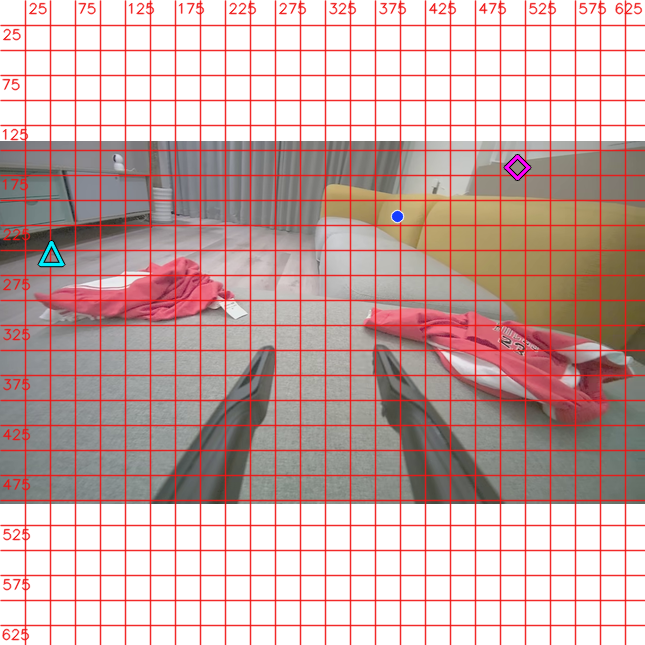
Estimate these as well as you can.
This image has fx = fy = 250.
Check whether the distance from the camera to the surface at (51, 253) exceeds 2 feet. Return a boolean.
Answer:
true
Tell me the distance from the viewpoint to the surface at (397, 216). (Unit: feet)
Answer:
approximately 6.7 feet
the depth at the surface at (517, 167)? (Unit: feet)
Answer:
approximately 4.0 feet
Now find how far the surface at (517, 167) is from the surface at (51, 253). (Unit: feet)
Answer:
approximately 9.2 feet
